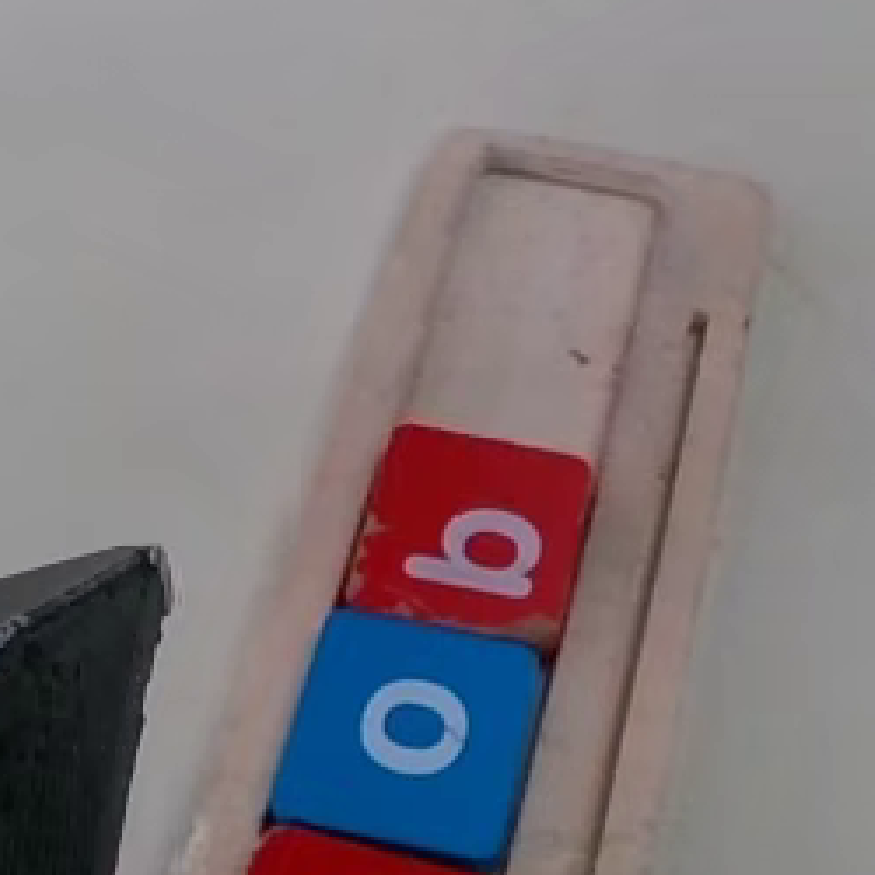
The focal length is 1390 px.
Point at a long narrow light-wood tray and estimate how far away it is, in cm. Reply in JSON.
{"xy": [565, 292], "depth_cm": 22.7}
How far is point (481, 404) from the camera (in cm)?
21.6
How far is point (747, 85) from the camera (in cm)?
25.3
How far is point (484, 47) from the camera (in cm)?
25.6
